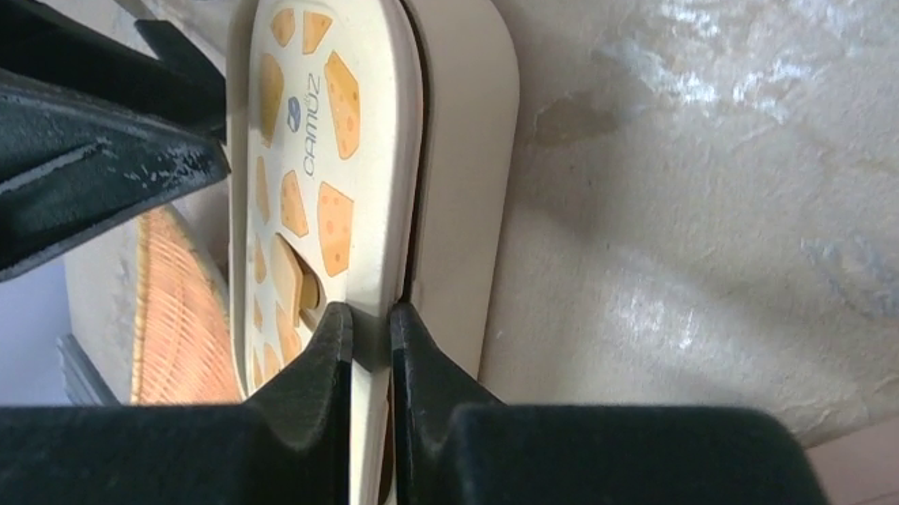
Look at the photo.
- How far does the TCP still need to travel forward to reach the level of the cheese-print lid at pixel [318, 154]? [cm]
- 4cm.
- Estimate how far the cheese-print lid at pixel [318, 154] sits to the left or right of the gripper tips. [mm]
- Left by 14mm.
